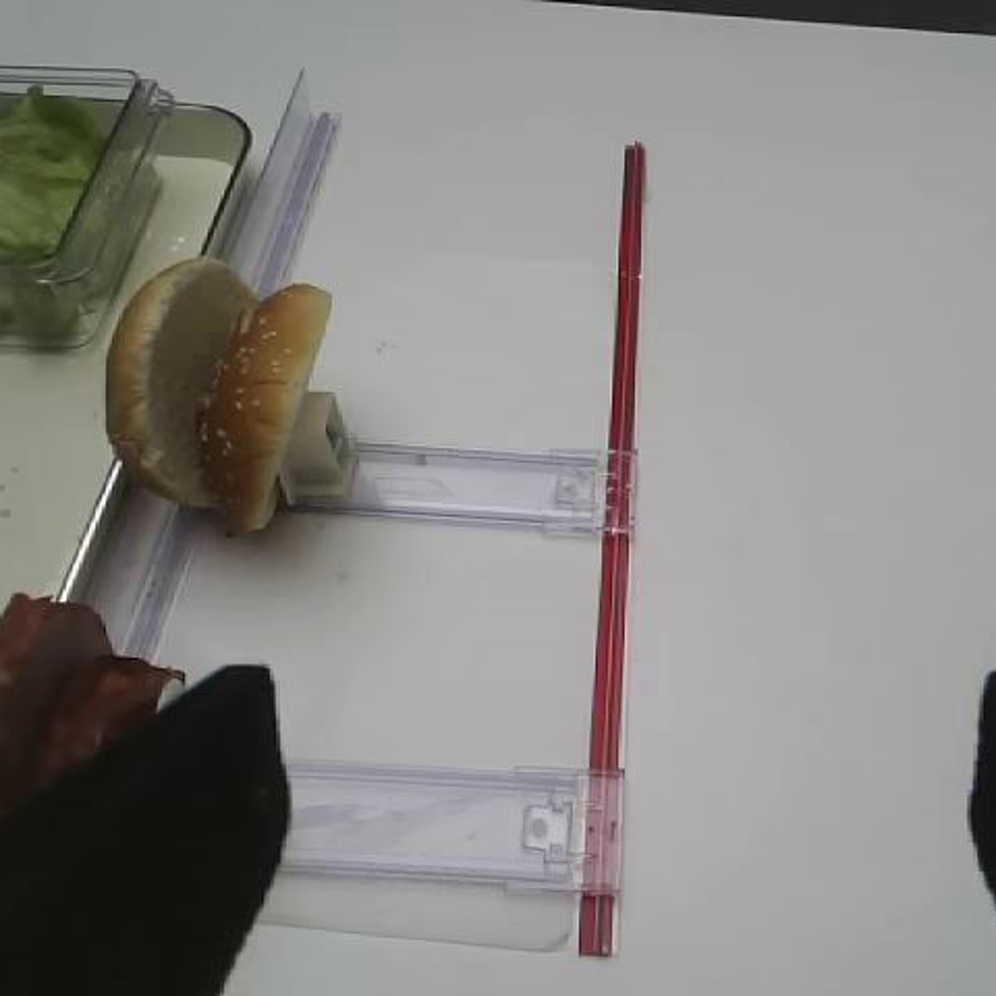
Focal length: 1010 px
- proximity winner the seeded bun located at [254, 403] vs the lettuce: the seeded bun
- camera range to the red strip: 360 mm
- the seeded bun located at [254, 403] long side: 82 mm
